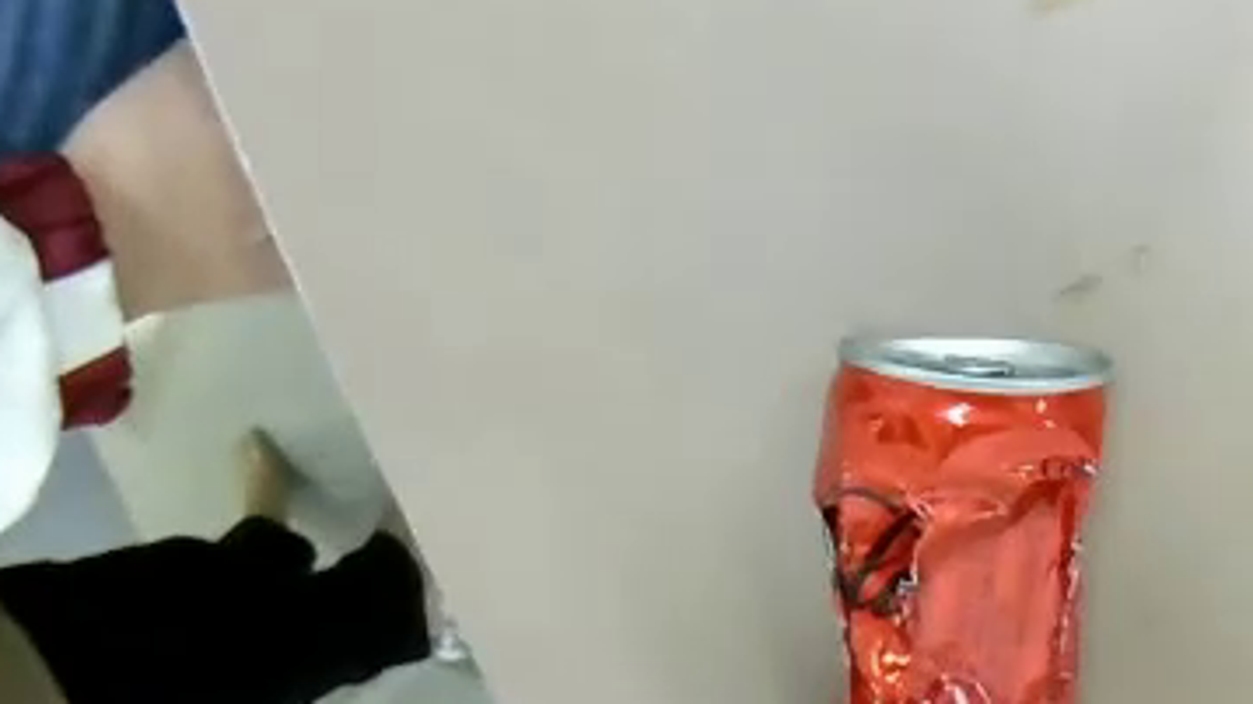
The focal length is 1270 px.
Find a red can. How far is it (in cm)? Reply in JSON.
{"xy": [957, 478], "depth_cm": 21.3}
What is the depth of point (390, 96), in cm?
27.7
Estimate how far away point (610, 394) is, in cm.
28.3
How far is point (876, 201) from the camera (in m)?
0.252
